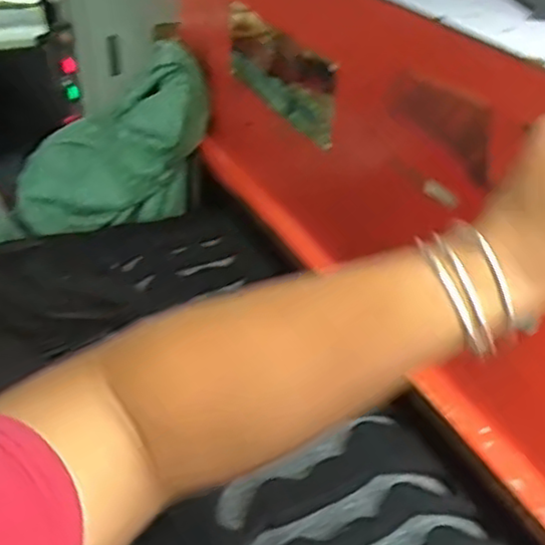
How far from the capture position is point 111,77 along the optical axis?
1.464 meters

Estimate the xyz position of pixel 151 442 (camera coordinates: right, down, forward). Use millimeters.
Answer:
(-56, 78, 329)

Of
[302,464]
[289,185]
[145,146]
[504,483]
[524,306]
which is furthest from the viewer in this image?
[289,185]

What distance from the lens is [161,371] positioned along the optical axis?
12.85 inches

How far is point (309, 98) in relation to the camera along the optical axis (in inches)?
40.97

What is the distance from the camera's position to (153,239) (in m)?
0.991

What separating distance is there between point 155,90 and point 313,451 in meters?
0.591

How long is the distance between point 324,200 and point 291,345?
2.740ft

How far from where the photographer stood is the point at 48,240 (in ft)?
3.160

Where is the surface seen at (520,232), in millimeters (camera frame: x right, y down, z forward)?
(116, -19, 321)

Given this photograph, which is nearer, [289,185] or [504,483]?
[504,483]

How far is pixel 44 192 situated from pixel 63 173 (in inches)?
1.84

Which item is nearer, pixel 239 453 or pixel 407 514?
pixel 239 453

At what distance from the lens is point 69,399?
32.1 cm

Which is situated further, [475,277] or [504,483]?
[504,483]

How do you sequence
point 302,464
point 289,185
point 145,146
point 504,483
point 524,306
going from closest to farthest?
point 524,306 → point 504,483 → point 302,464 → point 145,146 → point 289,185

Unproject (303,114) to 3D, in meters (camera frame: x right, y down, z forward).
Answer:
(0.047, -0.239, 1.047)

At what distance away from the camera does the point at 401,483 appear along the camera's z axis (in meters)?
0.667

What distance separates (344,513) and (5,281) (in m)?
0.518

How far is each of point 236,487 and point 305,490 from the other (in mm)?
68

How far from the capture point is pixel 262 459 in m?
0.350

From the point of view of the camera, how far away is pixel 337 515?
66.0cm

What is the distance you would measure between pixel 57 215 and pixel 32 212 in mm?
36
